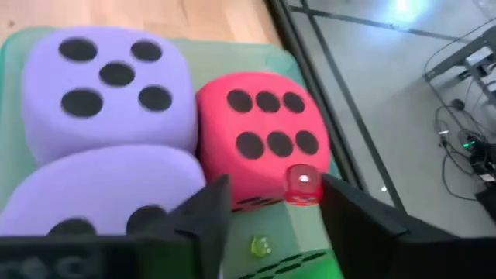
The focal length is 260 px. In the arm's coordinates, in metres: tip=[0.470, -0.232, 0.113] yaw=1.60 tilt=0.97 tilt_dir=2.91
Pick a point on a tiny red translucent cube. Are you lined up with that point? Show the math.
Tiny red translucent cube: at (301, 186)
Going straight down, the gripper lands at: (274, 189)
Gap right in the image ≈ 0.003 m
Gap up in the image ≈ -0.005 m
Image right, in the arm's axes = (cos(yaw), sin(yaw)) = (cos(1.60), sin(1.60)) = (-0.029, 1.000)
Image up, in the arm's axes = (-sin(yaw), cos(yaw)) = (-1.000, -0.029)
Move = gap right * image right + gap up * image up = 0.003 * (-0.029, 1.000) + (-0.005) * (-1.000, -0.029) = (0.005, 0.003) m
Goal = tip + move = (0.470, -0.232) + (0.005, 0.003) = (0.475, -0.229) m
Distance to move = sqrt(0.005^2 + 0.003^2) = 0.006 m
Lined up (within 0.02 m)? 0.006 < 0.02, so yes
